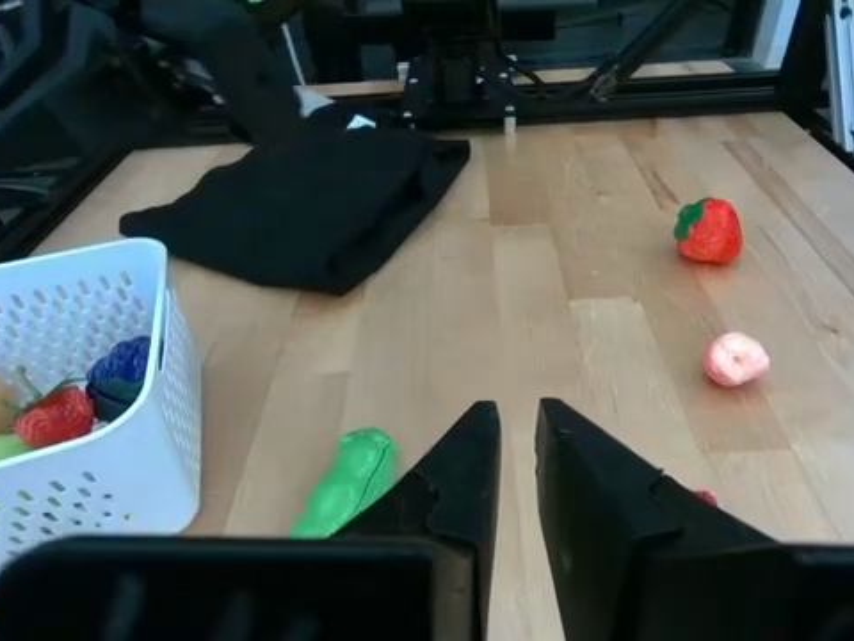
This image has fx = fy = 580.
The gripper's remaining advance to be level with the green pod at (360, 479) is 122 mm.
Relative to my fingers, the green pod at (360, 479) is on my left.
